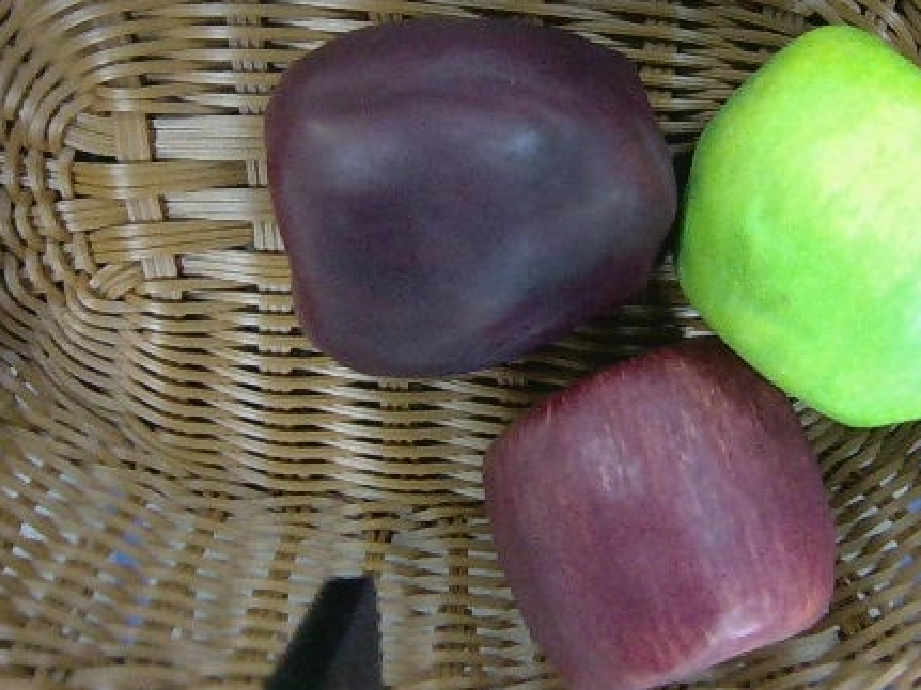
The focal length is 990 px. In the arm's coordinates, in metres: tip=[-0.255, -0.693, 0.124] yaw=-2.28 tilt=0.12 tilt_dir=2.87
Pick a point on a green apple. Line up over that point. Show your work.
Green apple: pixel (879, 236)
Going straight down, the gripper lands at: (646, 465)
Error right in the image ≈ 0.046 m
Error up in the image ≈ 0.048 m
Image right, in the arm's axes = (cos(yaw), sin(yaw)) = (cos(-2.28), sin(-2.28)) = (-0.651, -0.759)
Image up, in the arm's axes = (-sin(yaw), cos(yaw)) = (0.759, -0.651)
Move = error right × image right + error up × image up = 0.046 × (-0.651, -0.759) + 0.048 × (0.759, -0.651) = (0.006, -0.066) m
Target = tip + move = (-0.255, -0.693) + (0.006, -0.066) = (-0.249, -0.759) m
Distance to move = √(0.006² + (-0.066)²) = 0.066 m
Lined up before moving (within 0.02 m)? 0.066 ≥ 0.02, so no
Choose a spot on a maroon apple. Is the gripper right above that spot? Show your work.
Maroon apple: pixel (661, 513)
Going straight down, the gripper lands at: (646, 465)
Error right in the image ≈ 0.003 m
Error up in the image ≈ -0.009 m
Image right, in the arm's axes = (cos(yaw), sin(yaw)) = (cos(-2.28), sin(-2.28)) = (-0.651, -0.759)
Image up, in the arm's axes = (-sin(yaw), cos(yaw)) = (0.759, -0.651)
Move = error right × image right + error up × image up = 0.003 × (-0.651, -0.759) + (-0.009) × (0.759, -0.651) = (-0.009, 0.004) m
Target = tip + move = (-0.255, -0.693) + (-0.009, 0.004) = (-0.264, -0.689) m
Distance to move = √((-0.009)² + 0.004²) = 0.010 m
Lined up (within 0.02 m)? 0.010 < 0.02, so yes
